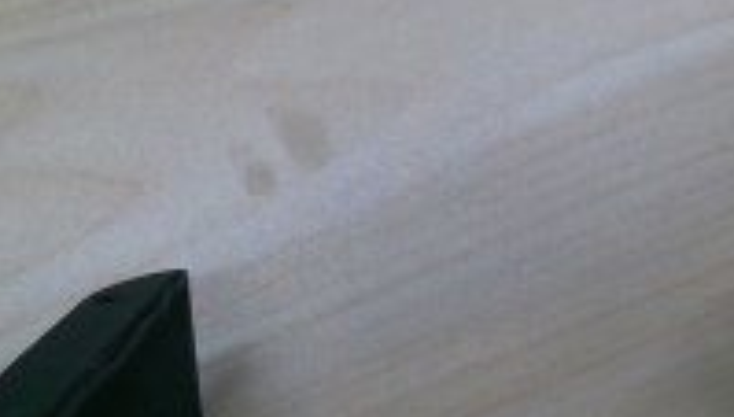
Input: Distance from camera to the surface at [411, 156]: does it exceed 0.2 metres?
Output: no
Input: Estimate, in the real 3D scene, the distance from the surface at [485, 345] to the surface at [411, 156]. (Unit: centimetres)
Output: 3.3
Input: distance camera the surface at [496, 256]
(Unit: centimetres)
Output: 12.2
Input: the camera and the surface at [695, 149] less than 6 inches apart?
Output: yes
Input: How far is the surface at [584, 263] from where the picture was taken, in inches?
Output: 4.7
